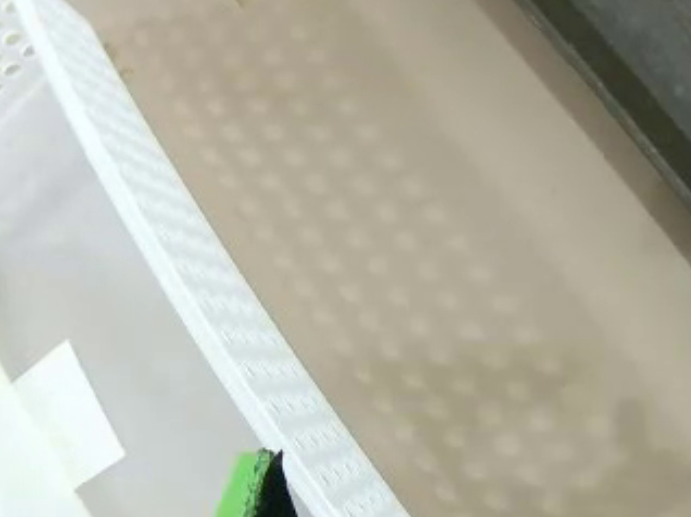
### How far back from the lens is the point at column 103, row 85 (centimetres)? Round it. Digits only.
25

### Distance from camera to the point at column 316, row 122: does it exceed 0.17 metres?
Yes

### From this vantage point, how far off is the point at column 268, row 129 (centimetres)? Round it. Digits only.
27

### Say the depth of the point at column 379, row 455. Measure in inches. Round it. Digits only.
10

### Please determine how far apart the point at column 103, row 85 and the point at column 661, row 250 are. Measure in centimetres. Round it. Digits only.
19

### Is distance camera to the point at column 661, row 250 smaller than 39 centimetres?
Yes

